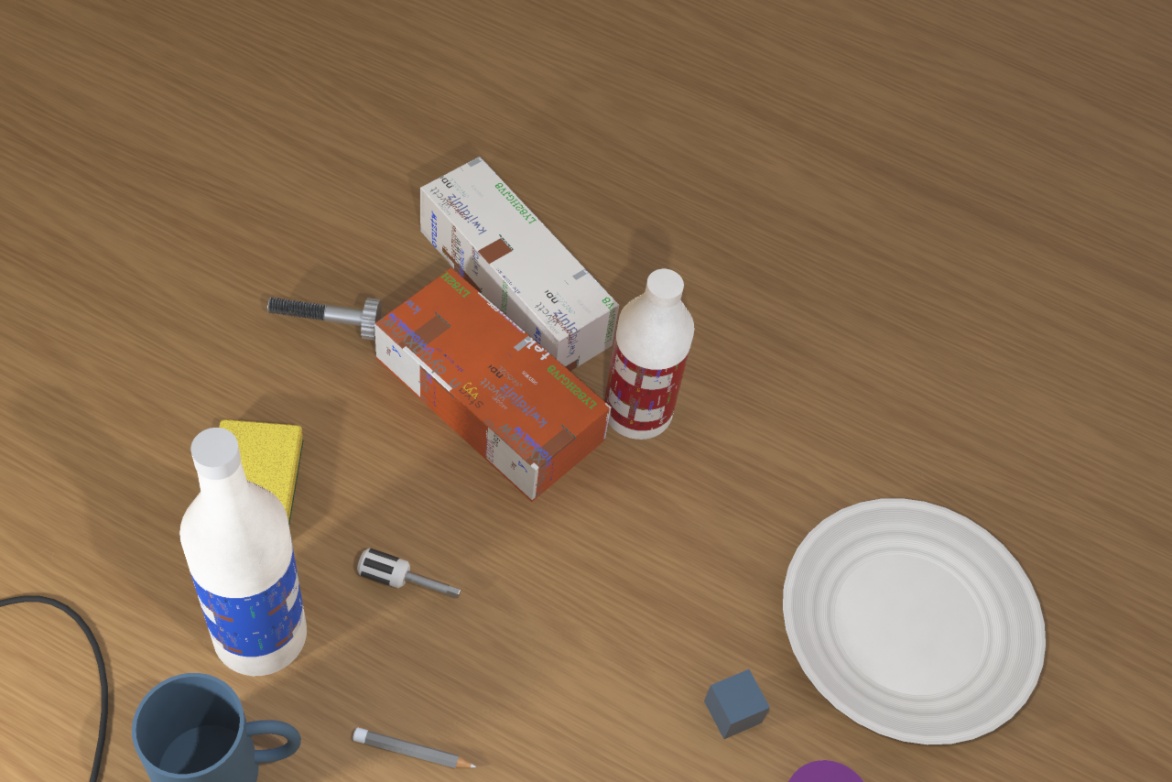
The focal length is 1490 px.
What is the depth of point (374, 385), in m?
1.36
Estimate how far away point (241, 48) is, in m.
1.57
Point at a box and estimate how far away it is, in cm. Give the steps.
Position in the image: (492, 383)
Edges: (405, 301), (578, 461)
Apparent size = sqrt((578 - 405)^2 + (461 - 301)^2) = 236 px
Actual size ≈ 21.3 cm
Depth = focal length * actual size / apparent size = 1490 * 21.3 / 236 = 134.5 cm
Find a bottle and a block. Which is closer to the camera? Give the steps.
Bottle: at (242, 561), depth ≈ 104.2 cm
Block: at (736, 703), depth ≈ 118.9 cm
Depths: 104.2 < 118.9
Closer to the camera: bottle
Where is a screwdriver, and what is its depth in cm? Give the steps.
Position in the image: (397, 572)
Edges: (359, 559), (458, 594)
Apparent size = sqrt((458 - 359)^2 + (594 - 559)^2) = 105 px
Actual size ≈ 8.7 cm
Depth = focal length * actual size / apparent size = 1490 * 8.7 / 105 = 123.5 cm
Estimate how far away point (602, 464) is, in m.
1.34
